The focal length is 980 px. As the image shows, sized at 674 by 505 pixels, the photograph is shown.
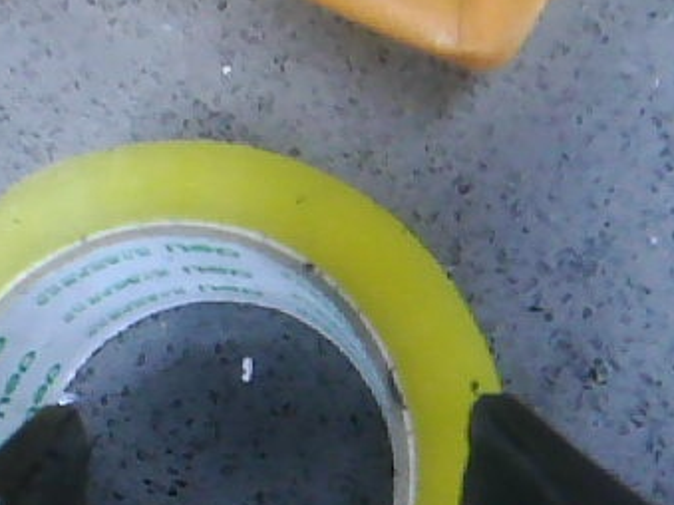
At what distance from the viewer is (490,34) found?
0.505 ft

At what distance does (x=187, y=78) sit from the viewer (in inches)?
8.89

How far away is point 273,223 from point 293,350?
4.8 cm

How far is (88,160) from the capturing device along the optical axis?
17.2cm

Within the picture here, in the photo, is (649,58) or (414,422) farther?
(649,58)

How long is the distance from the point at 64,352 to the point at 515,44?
10.8 centimetres

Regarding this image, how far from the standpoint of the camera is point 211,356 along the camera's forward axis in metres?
0.21

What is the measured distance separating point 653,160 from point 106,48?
12.6cm

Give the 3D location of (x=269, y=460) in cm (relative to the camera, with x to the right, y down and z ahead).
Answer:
(-1.4, 4.3, 20.1)

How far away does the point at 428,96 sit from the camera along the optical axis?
0.729 feet

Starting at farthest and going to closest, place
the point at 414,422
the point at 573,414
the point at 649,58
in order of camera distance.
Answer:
the point at 649,58
the point at 573,414
the point at 414,422

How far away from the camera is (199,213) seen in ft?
0.55

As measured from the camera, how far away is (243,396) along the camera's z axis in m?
0.20

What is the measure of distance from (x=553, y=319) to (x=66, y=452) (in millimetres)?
129

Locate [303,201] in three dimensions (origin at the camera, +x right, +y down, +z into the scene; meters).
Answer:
(-0.006, -0.009, 0.167)

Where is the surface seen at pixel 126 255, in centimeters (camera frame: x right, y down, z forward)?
(-3.8, 0.1, 17.6)

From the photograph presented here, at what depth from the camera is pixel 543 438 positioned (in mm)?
101

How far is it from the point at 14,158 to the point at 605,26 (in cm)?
13.8

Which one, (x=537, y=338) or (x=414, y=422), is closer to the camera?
(x=414, y=422)

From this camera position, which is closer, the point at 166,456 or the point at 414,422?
the point at 414,422

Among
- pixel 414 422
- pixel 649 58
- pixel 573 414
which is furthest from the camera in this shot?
pixel 649 58

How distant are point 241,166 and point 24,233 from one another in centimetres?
4.0

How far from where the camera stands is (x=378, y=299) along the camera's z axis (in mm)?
162
